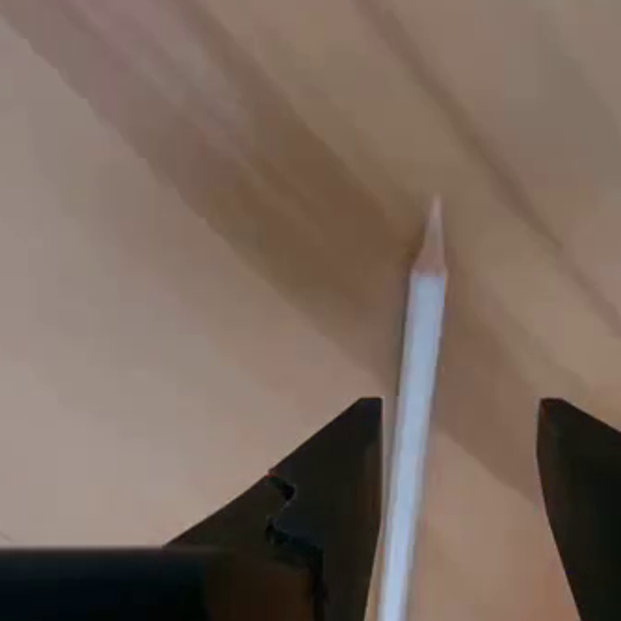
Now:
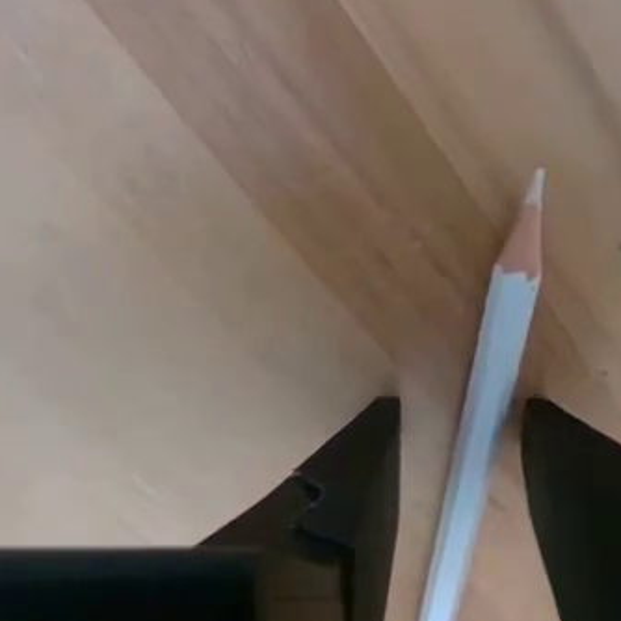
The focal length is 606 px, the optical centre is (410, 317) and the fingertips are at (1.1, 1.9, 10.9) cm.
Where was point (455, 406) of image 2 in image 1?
[392, 378]
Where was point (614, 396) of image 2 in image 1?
[509, 355]
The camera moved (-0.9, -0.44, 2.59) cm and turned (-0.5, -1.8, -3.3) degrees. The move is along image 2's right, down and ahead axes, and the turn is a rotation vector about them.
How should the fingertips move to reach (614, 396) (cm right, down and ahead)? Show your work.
Match in image 1: (509, 355)
Lens distortion: small
With the camera's turn undone = (509, 355) rotated by (0.5, 1.8, 3.3) degrees = (526, 356)
Parallax in x = 526 - 614 = -88 px
Pixels from centre = 526 - 410 = 116 px
Depth = (focal length * move right - pixels from centre * move ahead) / parallax = (606 * (-0.9) - 116 * 2.59) / (-88) = (-545.4 - 300.44) / (-88) = -845.84 / (-88) = 9.6 cm
Right of the camera = (x - centre x) * depth / focal length = (614 - 410) * 9.6 / 606 = 3.2 cm
Down from the camera = (y - centre y) * depth / focal length = (396 - 317) * 9.6 / 606 = 1.3 cm
Offset = (right, down, depth) - fingertips = (3.2, 1.3, 9.6) - (1.1, 1.9, 10.9) = (2.1, -0.6, -1.3) cm
Between the fingers? maybe
